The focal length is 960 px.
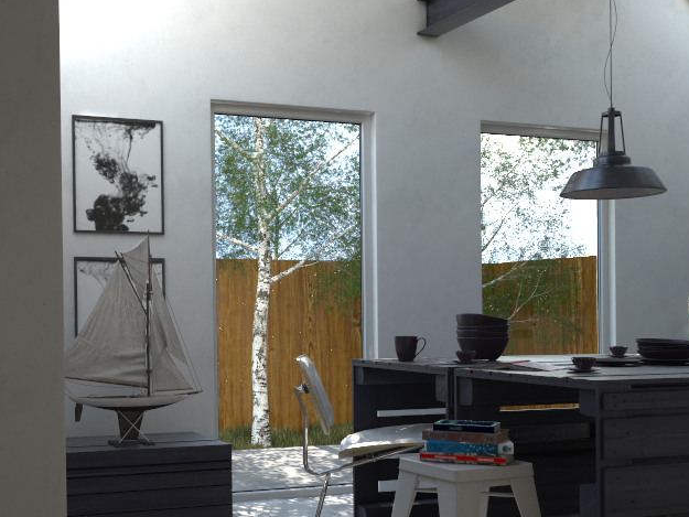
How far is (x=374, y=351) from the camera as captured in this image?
18.0 feet

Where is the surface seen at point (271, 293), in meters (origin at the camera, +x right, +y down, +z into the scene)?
(-0.40, 0.19, 5.26)

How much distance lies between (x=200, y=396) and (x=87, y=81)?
1.69 m

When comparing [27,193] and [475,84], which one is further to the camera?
[475,84]

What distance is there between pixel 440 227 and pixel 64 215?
7.15 ft

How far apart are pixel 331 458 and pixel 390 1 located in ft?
8.46

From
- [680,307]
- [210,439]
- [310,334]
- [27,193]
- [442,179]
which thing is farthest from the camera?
[680,307]

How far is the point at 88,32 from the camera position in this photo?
4767mm

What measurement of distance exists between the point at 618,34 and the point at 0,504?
5.00 m

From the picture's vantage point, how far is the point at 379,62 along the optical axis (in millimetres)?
5555

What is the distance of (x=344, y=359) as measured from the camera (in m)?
5.45

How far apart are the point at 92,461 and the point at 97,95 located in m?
1.86

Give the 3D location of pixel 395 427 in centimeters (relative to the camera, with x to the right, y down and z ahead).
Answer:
(22, 77, 444)

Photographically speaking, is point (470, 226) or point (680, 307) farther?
point (680, 307)

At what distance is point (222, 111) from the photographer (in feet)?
16.9

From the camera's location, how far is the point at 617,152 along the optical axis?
4.38 metres

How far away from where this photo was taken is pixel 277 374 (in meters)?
5.25

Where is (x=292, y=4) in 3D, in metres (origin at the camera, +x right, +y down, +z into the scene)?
(-0.27, -1.36, 5.32)

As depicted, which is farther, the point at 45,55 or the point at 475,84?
the point at 475,84

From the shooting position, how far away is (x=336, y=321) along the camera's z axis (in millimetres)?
5441

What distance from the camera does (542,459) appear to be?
12.7 ft

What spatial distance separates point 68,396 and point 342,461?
1.63 m

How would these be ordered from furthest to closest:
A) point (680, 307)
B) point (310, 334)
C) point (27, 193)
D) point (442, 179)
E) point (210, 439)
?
point (680, 307) → point (442, 179) → point (310, 334) → point (210, 439) → point (27, 193)
